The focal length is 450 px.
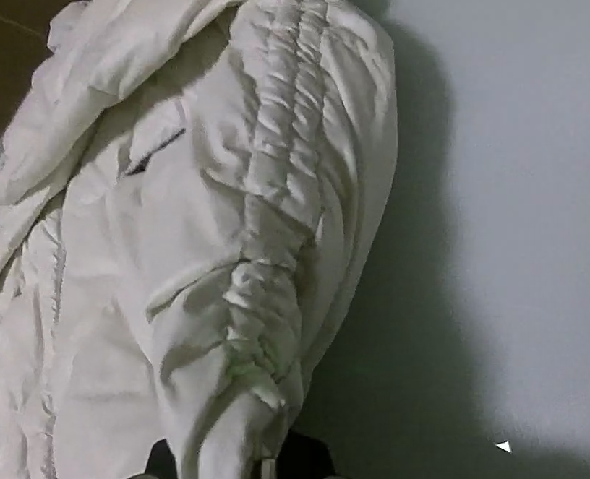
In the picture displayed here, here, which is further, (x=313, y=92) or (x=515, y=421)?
(x=313, y=92)

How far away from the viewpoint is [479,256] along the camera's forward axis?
11.5 cm

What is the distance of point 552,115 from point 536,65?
0.059ft

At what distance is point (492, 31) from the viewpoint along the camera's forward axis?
125 millimetres

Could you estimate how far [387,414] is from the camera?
11.9cm

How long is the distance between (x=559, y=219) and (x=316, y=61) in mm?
79

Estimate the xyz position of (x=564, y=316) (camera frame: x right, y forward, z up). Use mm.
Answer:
(67, 95, -17)

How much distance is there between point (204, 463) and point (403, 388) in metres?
0.069

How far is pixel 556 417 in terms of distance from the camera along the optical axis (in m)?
0.089

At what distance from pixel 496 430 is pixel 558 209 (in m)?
0.059

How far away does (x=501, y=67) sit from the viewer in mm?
121

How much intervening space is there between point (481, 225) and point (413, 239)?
0.022 metres

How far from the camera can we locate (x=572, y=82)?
0.104 metres

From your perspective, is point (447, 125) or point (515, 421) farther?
point (447, 125)

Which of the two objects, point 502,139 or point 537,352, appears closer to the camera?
point 537,352

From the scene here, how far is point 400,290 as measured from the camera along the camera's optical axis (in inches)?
5.10

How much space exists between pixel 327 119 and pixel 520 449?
9.8 centimetres

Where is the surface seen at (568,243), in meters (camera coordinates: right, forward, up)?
(0.070, 0.099, 0.001)

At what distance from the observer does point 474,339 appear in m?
0.110

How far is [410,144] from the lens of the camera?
14.1cm

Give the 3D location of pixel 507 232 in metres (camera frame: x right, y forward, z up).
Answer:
(0.058, 0.111, 0.003)
